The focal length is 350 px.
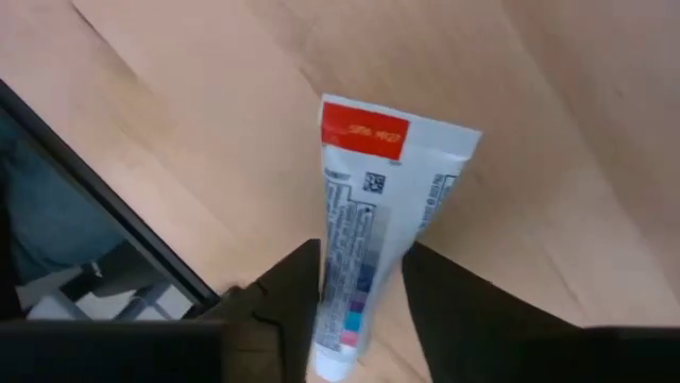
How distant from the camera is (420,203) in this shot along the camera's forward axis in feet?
0.259

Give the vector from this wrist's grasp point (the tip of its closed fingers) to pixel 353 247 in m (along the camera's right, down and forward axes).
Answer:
(-0.007, -0.004, -0.019)

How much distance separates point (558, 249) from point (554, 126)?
34 millimetres

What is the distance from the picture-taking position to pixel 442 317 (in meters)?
0.076

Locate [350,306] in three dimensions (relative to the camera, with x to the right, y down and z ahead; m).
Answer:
(0.004, 0.034, 0.102)

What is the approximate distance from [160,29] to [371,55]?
0.060m

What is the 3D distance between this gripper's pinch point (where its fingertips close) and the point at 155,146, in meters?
0.082

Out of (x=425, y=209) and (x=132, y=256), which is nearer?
(x=425, y=209)

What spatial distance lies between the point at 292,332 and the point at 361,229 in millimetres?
30

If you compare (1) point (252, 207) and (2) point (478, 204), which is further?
(1) point (252, 207)

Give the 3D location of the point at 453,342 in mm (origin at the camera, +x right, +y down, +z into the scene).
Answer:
(24, 31, 71)

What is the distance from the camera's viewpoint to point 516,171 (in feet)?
0.271

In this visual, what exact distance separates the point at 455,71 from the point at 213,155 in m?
0.078

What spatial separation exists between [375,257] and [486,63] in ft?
0.173

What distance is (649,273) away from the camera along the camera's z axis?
0.277 ft

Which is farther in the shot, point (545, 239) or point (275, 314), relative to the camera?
point (545, 239)

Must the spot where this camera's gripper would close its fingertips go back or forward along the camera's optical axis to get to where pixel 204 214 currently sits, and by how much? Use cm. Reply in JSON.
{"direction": "forward", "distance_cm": 1.9}

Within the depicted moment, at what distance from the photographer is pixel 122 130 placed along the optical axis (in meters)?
0.121

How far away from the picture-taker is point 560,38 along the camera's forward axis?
67mm

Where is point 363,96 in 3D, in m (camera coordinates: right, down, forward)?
(0.006, -0.024, 0.086)

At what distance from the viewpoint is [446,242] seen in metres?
0.099

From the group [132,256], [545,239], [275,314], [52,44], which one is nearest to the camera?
[275,314]

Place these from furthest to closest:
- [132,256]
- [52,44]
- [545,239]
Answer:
[132,256] > [52,44] > [545,239]

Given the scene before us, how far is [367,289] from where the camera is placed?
0.097 m

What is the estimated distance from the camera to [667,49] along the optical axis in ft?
0.205

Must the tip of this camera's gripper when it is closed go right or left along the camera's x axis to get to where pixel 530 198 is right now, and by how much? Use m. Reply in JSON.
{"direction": "right", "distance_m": 0.037}
